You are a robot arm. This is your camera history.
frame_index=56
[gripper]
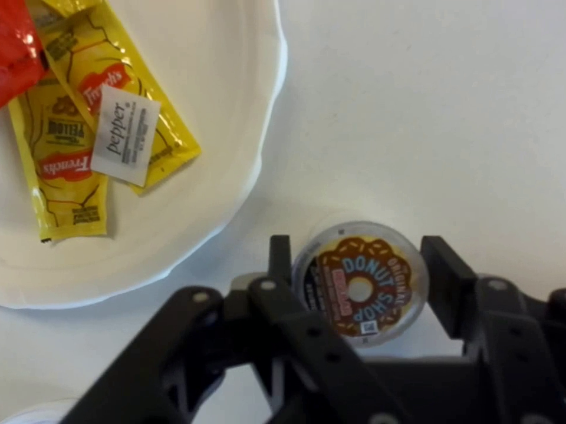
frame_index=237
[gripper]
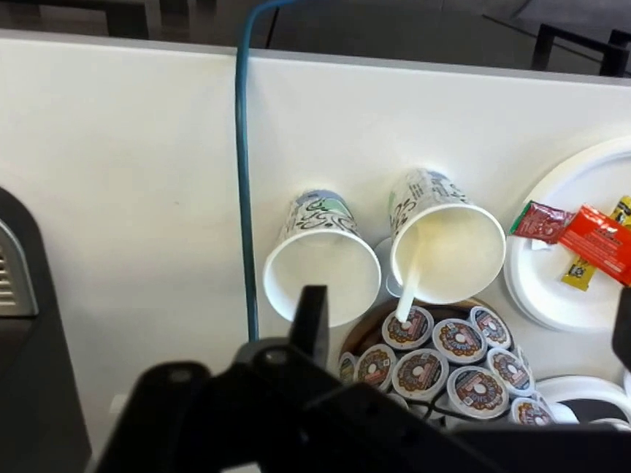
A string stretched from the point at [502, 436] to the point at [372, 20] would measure 122.8 centimetres.
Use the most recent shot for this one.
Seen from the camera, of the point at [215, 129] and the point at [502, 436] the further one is the point at [215, 129].
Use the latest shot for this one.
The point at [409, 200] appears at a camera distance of 42.6 centimetres.
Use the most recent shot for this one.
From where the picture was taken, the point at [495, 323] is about 51.2 centimetres away.
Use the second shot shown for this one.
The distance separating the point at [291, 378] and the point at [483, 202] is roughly 42.5 centimetres.
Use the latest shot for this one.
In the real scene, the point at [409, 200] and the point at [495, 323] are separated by 17.6 centimetres, point to point.
